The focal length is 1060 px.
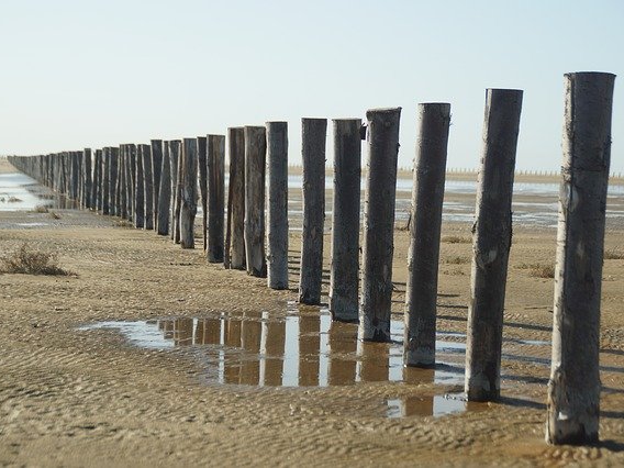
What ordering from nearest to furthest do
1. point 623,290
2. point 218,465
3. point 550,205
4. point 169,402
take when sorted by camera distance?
1. point 218,465
2. point 169,402
3. point 623,290
4. point 550,205

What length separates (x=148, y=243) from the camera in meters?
18.2

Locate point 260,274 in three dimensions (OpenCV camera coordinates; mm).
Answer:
(-637, 500, 13185)

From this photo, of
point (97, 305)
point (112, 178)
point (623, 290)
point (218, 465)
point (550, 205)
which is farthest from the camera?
point (550, 205)

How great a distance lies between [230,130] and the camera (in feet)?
45.9

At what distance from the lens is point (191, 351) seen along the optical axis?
8551 millimetres

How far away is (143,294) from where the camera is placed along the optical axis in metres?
11.6

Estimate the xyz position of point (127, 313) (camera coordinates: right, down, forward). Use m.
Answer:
(-1.79, 0.78, 10.29)

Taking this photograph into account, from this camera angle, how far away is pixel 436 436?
6.02m

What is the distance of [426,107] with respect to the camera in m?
7.89

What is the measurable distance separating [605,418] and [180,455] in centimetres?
263

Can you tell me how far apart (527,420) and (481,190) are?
1490 mm

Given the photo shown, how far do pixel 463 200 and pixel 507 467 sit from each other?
1485 inches

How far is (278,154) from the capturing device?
12248 millimetres

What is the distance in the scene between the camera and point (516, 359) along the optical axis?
8.41m

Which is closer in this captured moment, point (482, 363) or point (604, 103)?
point (604, 103)

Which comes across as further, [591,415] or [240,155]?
[240,155]

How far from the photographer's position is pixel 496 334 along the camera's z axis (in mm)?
6915

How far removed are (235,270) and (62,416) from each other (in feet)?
25.1

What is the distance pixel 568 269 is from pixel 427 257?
2.27 meters

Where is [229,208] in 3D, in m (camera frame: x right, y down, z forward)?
(-1.07, -0.33, 13.68)

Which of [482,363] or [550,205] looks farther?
[550,205]

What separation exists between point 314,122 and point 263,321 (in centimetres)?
223
